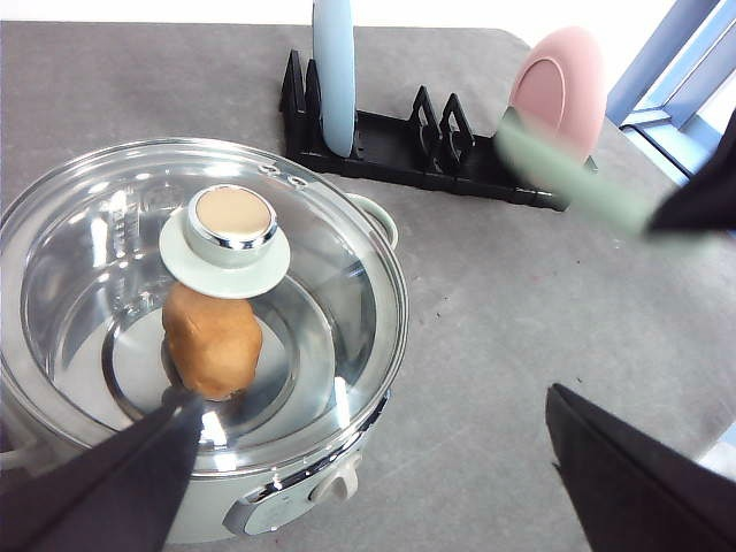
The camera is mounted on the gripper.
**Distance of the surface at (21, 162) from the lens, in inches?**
roughly 19.4in

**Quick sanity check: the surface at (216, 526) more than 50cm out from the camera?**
no

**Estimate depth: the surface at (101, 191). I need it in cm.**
roughly 34.7cm

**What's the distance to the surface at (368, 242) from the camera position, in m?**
roughly 0.393m

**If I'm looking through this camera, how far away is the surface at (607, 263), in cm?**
roughly 71.6cm

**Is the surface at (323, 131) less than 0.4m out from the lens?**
no

